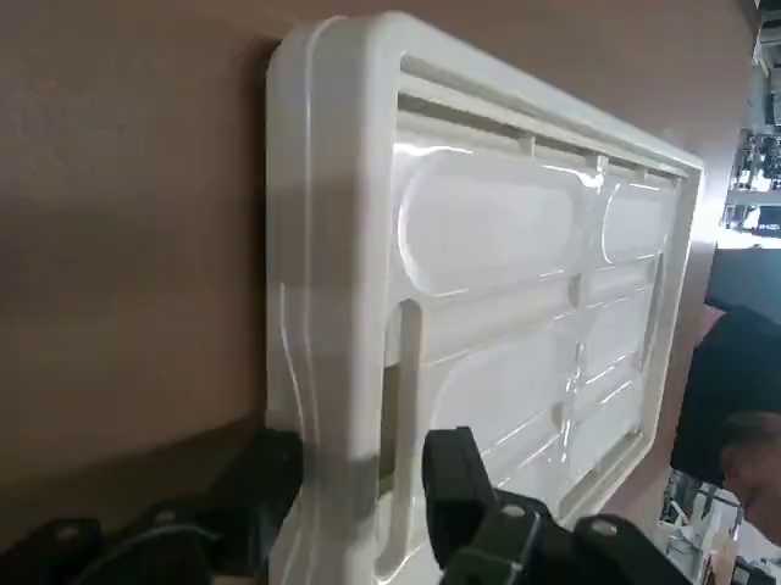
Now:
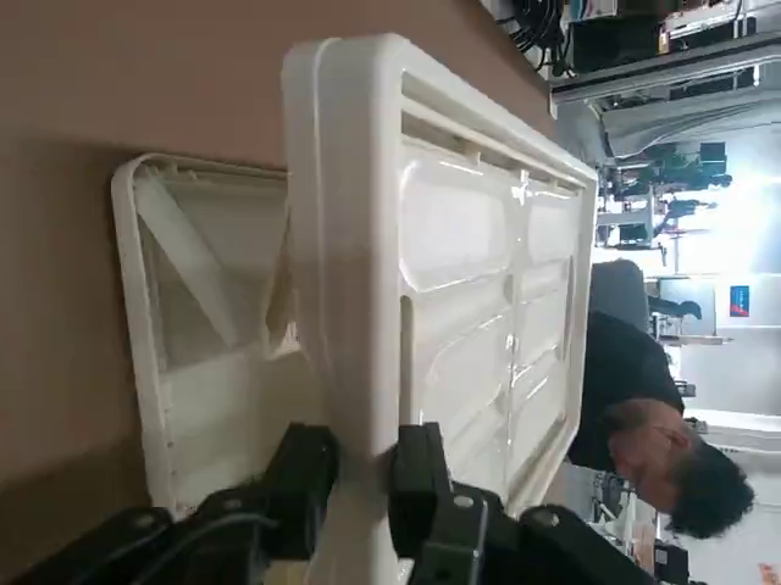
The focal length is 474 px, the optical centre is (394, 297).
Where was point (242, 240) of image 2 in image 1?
hidden
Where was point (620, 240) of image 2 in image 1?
[758, 224]
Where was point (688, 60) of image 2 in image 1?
out of view
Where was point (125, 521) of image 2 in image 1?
on the gripper
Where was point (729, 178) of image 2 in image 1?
out of view
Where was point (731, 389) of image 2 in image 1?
out of view
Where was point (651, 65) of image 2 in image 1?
out of view
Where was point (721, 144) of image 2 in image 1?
out of view
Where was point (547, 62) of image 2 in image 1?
out of view
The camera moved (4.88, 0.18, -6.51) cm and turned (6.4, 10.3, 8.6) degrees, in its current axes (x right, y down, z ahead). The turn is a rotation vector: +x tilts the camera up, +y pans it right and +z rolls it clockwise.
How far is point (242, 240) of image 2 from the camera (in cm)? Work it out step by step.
Match in image 1: hidden, so can't triangulate
Depth ≈ 27.7 cm
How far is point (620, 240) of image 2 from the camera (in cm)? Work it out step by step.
Match in image 1: (758, 224)
Lens distortion: small
With the camera's turn undone = (758, 224) rotated by (-6.4, -10.3, -8.6) degrees = (625, 241)
Parallax in x = 625 - 620 = 5 px, too small to triangulate
Depth ≈ 567.1 cm
